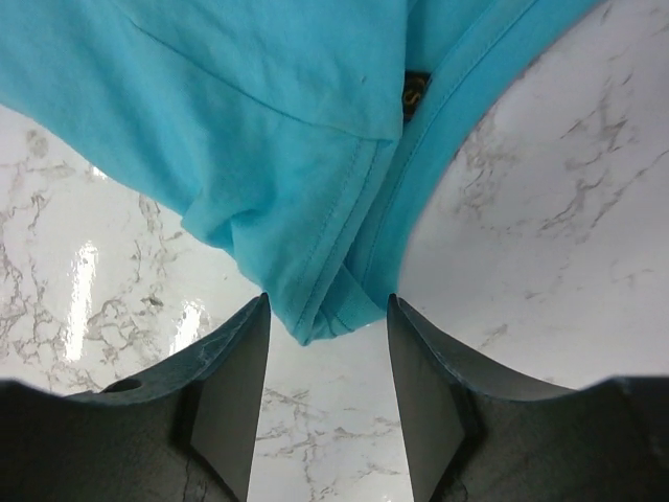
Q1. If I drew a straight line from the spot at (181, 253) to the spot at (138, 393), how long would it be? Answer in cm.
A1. 14.2cm

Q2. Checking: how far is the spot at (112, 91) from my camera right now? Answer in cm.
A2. 15.5cm

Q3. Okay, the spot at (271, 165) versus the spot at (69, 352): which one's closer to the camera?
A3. the spot at (271, 165)

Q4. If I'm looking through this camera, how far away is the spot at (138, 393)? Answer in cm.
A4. 6.8cm

